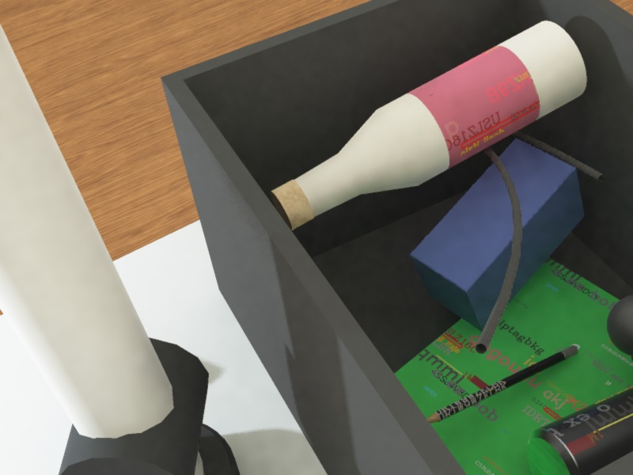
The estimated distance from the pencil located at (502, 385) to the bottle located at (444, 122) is 0.183 metres.
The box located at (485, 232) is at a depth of 0.651 metres.
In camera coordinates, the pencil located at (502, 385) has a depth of 0.622 metres.
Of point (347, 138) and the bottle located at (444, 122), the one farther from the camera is point (347, 138).
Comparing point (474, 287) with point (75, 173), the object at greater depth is point (75, 173).
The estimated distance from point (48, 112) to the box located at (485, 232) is 2.214 metres.
